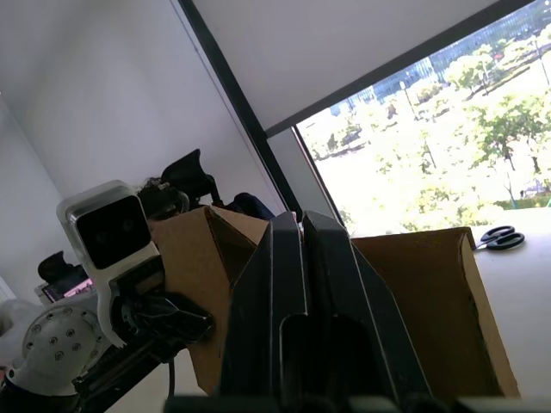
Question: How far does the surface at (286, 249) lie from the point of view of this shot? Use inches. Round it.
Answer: 3 inches

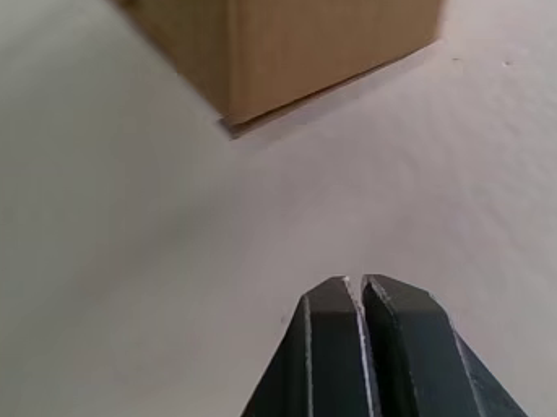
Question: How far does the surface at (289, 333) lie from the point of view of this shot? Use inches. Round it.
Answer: 3 inches

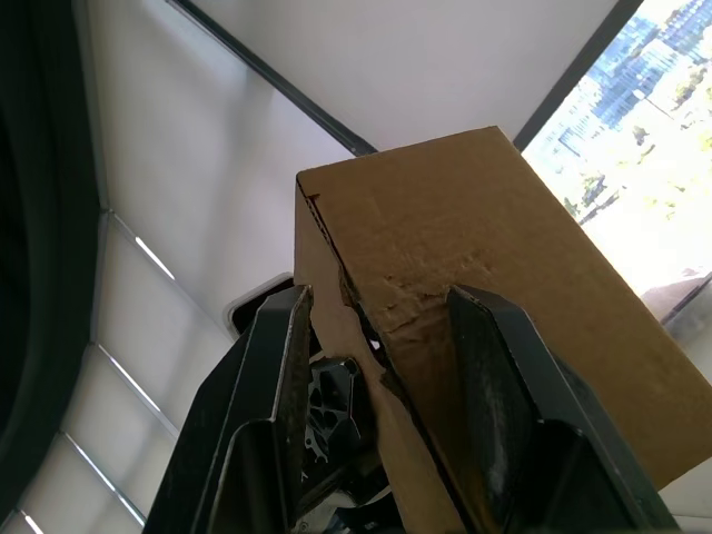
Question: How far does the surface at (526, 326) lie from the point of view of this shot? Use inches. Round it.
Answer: 3 inches

